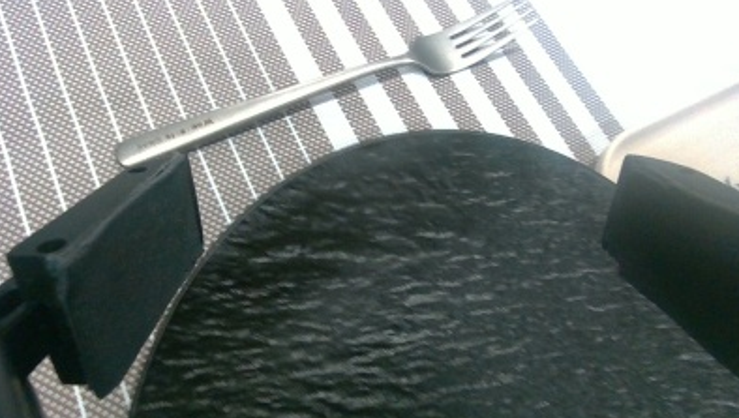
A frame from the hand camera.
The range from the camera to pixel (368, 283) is 0.140 metres.
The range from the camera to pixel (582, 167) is 0.159 metres.
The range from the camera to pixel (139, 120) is 0.164 metres.
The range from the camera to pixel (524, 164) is 0.158 metres.
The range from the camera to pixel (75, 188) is 0.152 metres.
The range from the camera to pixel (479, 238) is 0.151 metres.
